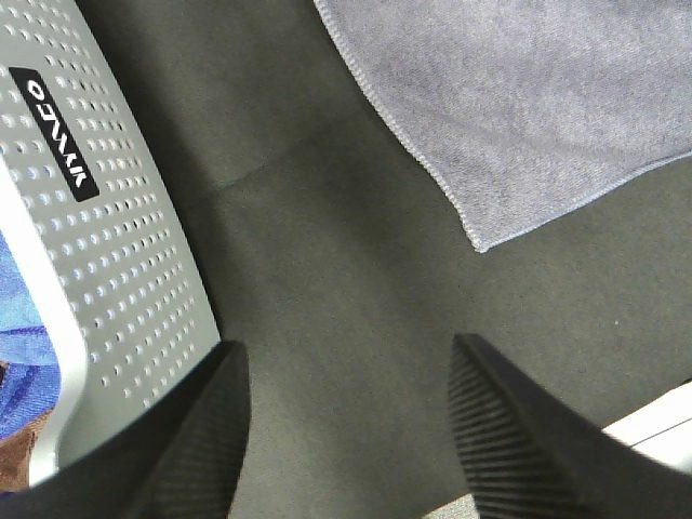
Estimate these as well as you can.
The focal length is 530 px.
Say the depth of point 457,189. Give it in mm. 322
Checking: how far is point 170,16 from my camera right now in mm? 321
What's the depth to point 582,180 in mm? 315
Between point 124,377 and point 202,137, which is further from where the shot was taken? point 202,137
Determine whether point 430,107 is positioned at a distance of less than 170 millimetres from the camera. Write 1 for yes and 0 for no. 0
